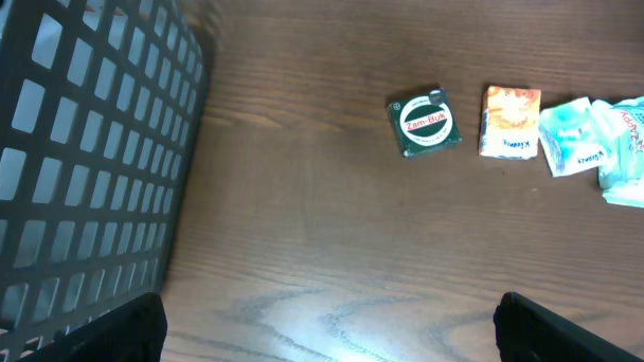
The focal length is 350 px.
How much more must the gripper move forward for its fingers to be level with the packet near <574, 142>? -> Measured along the approach axis, the fingertips are short of the packet near <574, 142> by 26.7 centimeters.
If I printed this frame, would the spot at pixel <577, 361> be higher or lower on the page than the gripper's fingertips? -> In the frame, the spot at pixel <577, 361> appears lower than the gripper's fingertips.
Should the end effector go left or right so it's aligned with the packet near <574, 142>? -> Relative to the end effector, the packet near <574, 142> falls on the right.
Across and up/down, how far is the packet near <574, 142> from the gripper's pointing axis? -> The sideways and vertical offset from the gripper's axis to the packet near <574, 142> is 25.5 centimeters right and 3.7 centimeters down.
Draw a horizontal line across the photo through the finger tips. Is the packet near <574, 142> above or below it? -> In the photo, the packet near <574, 142> is above the finger tips.
